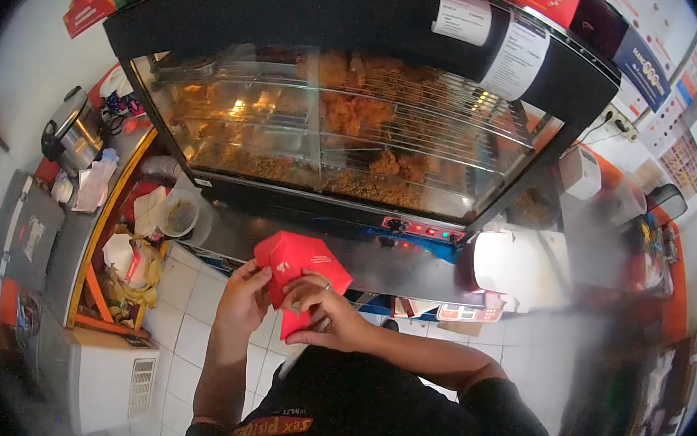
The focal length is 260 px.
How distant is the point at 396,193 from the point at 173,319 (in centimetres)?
163.8

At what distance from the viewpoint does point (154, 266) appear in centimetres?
115.9

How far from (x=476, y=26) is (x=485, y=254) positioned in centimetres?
64.9

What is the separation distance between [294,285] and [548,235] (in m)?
0.955

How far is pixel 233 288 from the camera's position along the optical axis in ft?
1.143

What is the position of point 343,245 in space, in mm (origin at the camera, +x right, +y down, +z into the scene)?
(-15, 89, 826)

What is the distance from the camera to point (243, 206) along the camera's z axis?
2.564 ft

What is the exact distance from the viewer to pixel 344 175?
678mm

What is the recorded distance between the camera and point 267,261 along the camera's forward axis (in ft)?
1.226

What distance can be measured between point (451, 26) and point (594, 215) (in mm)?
1372

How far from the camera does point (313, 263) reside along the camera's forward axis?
412 mm

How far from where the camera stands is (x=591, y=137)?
77.9 centimetres

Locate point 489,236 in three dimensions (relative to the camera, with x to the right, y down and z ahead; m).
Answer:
(0.434, 0.061, 0.711)

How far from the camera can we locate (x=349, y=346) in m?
0.322

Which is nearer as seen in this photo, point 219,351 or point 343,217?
point 219,351

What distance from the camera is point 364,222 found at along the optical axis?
2.301 feet

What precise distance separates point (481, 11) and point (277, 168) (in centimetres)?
59.1

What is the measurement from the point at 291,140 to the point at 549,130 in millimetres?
591

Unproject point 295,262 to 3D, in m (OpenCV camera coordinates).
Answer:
(-0.079, 0.066, 0.376)
